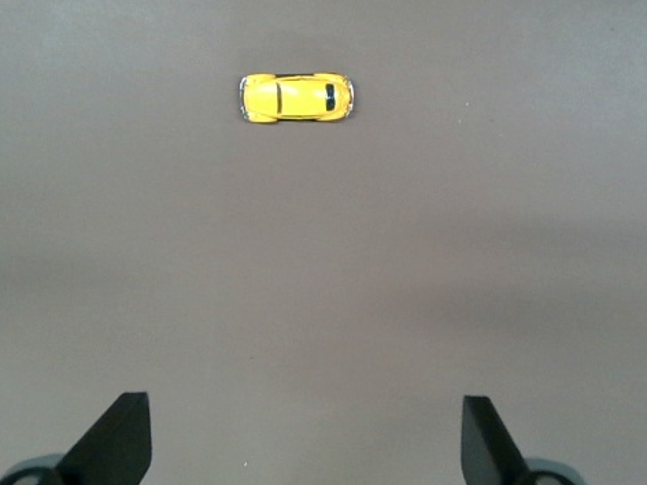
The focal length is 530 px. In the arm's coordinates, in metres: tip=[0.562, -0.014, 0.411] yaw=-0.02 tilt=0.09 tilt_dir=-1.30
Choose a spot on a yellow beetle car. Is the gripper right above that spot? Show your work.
Yellow beetle car: pixel (270, 96)
Where the gripper would land: (321, 193)
Gap right in the picture ≈ -0.048 m
Gap up in the picture ≈ 0.100 m
Picture right, in the arm's axes = (cos(yaw), sin(yaw)) = (cos(-0.02), sin(-0.02)) = (1.000, -0.020)
Picture up, in the arm's axes = (-sin(yaw), cos(yaw)) = (0.020, 1.000)
Move = gap right × picture right + gap up × picture up = -0.048 × (1.000, -0.020) + 0.100 × (0.020, 1.000) = (-0.046, 0.101) m
Goal = tip + move = (0.562, -0.014) + (-0.046, 0.101) = (0.516, 0.087) m
Distance to move = √((-0.046)² + 0.101²) = 0.111 m
Lined up (within 0.02 m)? 0.111 ≥ 0.02, so no
